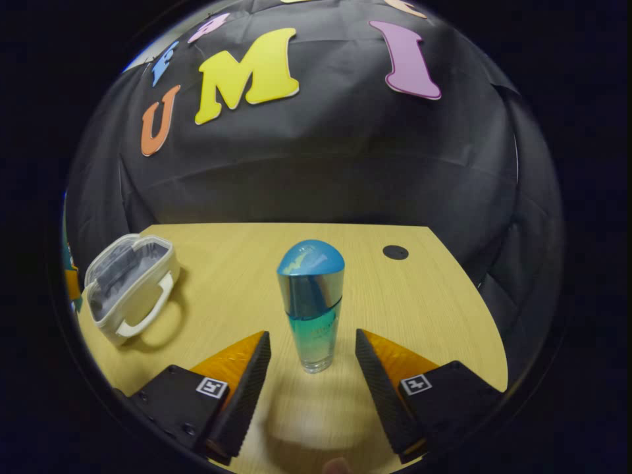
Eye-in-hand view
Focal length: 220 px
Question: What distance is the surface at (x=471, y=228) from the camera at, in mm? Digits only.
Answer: 552

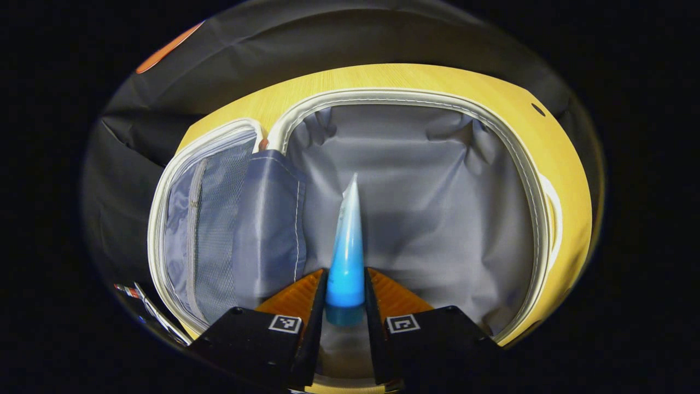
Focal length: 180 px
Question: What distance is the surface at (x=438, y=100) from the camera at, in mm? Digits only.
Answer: 124

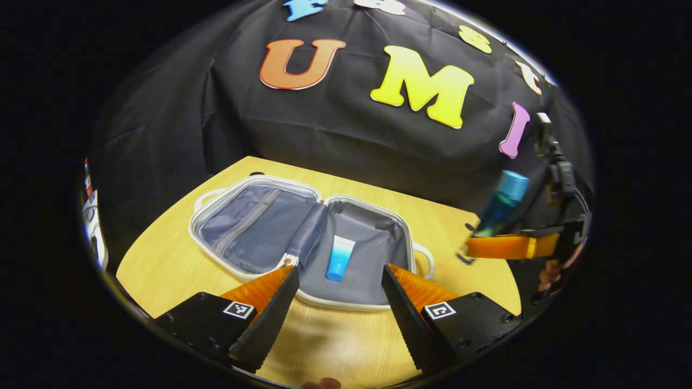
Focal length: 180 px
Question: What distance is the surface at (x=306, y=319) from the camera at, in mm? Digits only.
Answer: 204

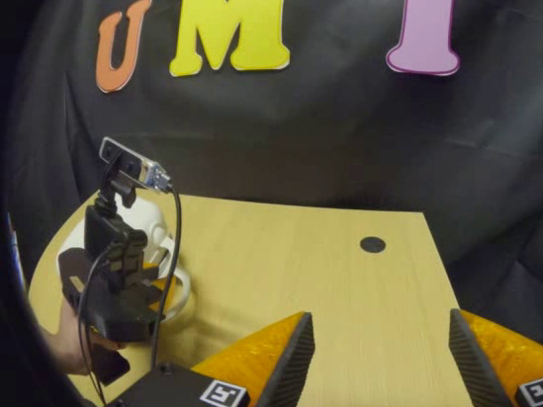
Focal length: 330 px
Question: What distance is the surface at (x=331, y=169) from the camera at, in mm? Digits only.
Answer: 743

